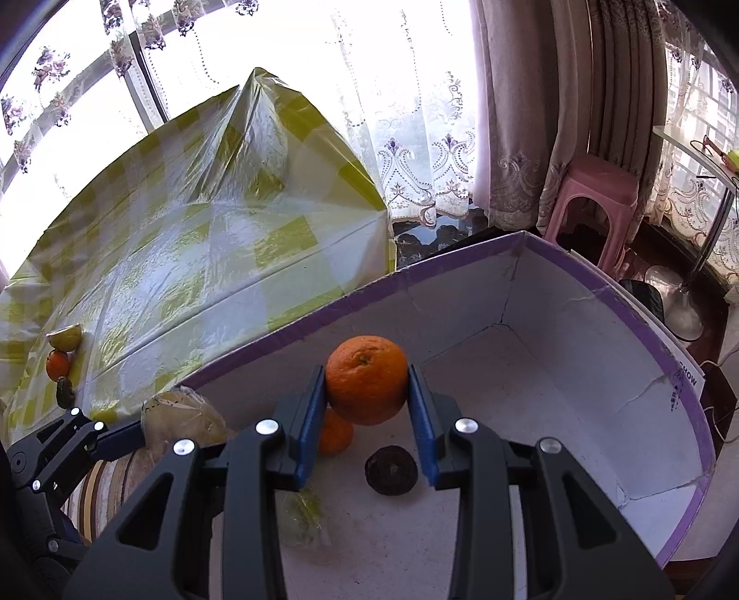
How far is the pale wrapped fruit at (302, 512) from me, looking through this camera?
From the lens, the pale wrapped fruit at (302, 512) is about 16 centimetres away.
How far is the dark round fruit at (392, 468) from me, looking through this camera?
From the lens, the dark round fruit at (392, 468) is about 19 centimetres away.
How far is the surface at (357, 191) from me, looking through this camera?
From the lens, the surface at (357, 191) is about 24 centimetres away.
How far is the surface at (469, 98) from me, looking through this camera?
From the lens, the surface at (469, 98) is about 72 centimetres away.
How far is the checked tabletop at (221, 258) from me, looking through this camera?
From the lens, the checked tabletop at (221, 258) is about 25 centimetres away.
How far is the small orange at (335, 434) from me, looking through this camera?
From the lens, the small orange at (335, 434) is about 21 centimetres away.
